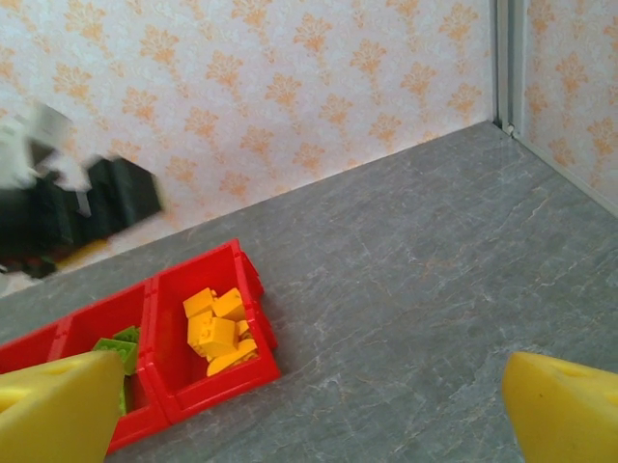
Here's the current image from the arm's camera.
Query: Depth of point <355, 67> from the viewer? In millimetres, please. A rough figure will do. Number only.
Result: 593
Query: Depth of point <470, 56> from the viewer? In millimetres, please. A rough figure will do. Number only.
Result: 606
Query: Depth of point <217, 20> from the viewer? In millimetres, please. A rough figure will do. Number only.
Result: 528
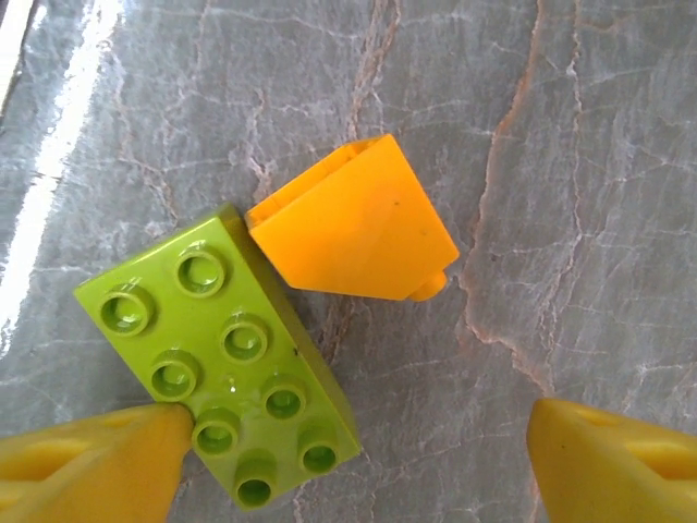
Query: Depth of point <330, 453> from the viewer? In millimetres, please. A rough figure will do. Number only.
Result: 99
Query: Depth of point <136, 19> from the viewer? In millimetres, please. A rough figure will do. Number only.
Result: 89
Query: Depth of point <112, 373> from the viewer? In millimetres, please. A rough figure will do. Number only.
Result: 102
